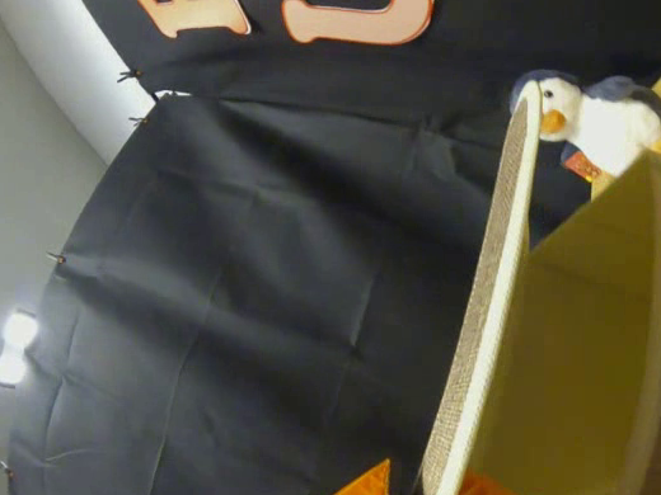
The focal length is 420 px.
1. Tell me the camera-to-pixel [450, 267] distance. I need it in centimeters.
92.0 cm.
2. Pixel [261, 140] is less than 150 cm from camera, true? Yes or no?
Yes.
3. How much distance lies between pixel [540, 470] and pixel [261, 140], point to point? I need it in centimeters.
110.3 cm.
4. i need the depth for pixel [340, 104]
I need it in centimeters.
108.6 cm.
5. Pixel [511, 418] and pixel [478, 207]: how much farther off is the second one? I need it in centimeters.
67.6 cm.
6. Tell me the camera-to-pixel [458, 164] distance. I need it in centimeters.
96.4 cm.
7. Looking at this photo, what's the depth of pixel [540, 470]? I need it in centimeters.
25.3 cm.
